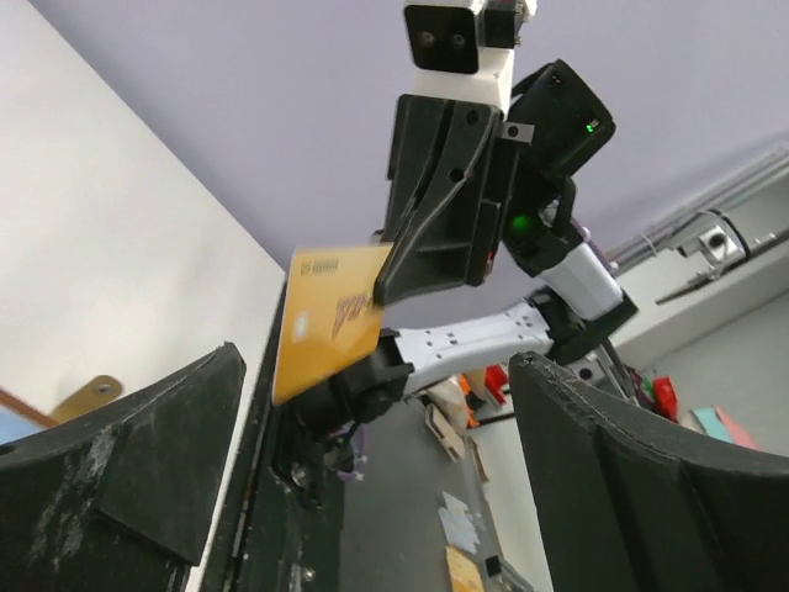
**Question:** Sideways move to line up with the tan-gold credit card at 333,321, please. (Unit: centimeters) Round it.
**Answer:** 2 left

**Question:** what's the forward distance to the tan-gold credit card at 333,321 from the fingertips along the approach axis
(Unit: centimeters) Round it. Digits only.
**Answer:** 5

